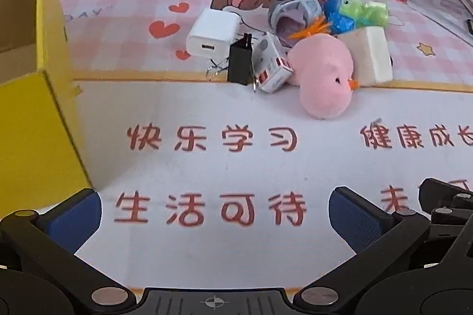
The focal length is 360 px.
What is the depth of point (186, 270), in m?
0.215
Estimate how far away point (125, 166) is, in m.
0.267
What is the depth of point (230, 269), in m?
0.216
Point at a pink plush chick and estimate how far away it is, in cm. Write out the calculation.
Position in the image: (320, 60)
Opposite edges: (314, 34), (330, 118)
Span in the image = √((330 − 314)² + (118 − 34)²) = 86 px
Physical span ≈ 7.6 cm
Distance = focal length × physical span ÷ span in the image = 360 × 7.6 ÷ 86 = 31.8 cm
